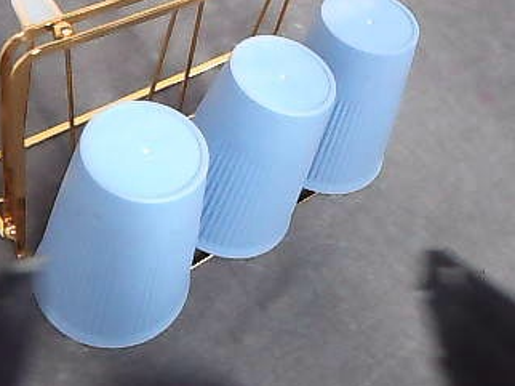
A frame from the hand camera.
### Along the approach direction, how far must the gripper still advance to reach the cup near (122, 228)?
Approximately 16.4 cm

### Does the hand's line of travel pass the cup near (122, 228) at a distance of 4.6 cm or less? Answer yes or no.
No

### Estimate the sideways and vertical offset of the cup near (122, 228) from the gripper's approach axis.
Left: 4.8 cm and down: 8.7 cm

